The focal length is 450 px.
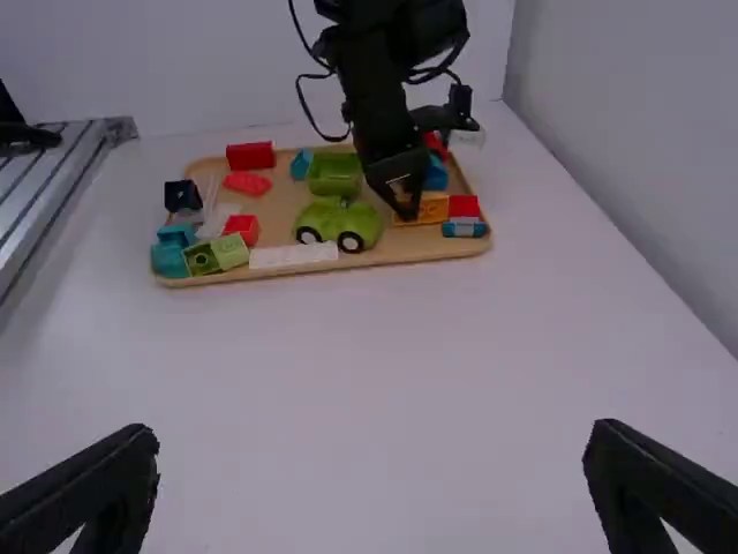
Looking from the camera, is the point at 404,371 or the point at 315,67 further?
the point at 315,67

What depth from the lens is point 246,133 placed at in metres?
0.742

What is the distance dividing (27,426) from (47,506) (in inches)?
15.38

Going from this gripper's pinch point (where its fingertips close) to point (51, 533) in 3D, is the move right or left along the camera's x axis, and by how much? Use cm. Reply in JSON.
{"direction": "left", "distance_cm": 4.7}

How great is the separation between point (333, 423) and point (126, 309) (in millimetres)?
255

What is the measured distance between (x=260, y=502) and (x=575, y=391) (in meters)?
0.259

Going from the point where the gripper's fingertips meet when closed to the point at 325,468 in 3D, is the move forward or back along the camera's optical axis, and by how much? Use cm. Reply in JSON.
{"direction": "forward", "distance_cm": 23.5}

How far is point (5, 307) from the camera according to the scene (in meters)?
0.457

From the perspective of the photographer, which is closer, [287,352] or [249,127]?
[287,352]

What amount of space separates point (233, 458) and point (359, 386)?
4.41 inches

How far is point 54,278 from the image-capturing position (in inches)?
19.56

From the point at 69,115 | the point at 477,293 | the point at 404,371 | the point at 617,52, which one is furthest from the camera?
the point at 69,115

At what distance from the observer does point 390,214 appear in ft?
1.807

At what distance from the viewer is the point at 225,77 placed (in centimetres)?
70.4

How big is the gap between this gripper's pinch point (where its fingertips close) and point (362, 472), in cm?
25.4

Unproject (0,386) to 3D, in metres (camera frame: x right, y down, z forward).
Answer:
(-0.326, 0.091, 0.395)

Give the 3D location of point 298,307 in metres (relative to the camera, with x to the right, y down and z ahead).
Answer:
(-0.072, 0.025, 0.450)

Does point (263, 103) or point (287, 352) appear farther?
point (263, 103)

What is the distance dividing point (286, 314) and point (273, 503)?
0.590ft

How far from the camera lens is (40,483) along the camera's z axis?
6.7 cm

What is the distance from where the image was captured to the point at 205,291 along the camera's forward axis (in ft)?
1.549

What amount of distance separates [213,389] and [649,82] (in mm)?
538

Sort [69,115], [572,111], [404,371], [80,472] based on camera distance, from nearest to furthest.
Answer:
1. [80,472]
2. [404,371]
3. [572,111]
4. [69,115]

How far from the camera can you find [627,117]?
1.700 feet

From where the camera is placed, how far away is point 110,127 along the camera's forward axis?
0.715 metres

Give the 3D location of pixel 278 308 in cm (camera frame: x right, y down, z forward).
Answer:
(-9.1, 2.6, 45.0)

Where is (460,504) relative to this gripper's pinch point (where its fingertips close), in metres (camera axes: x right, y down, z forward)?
(0.061, 0.117, 0.213)
